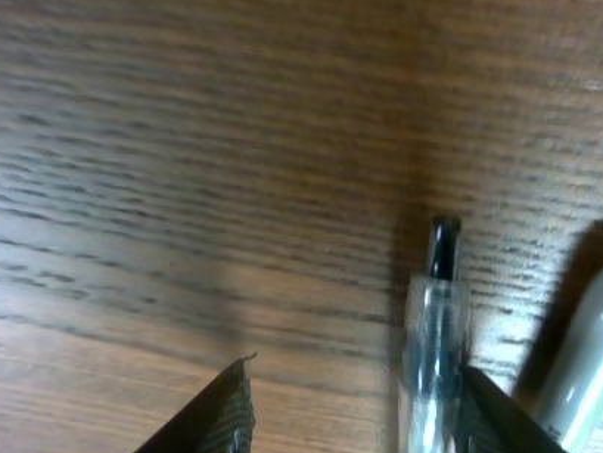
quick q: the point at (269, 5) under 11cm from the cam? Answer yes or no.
yes
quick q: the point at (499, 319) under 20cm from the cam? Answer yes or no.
yes
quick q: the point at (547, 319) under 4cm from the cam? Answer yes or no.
no
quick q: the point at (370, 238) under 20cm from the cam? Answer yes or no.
yes
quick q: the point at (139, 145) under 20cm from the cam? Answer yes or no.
yes
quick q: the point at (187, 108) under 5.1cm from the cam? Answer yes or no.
no
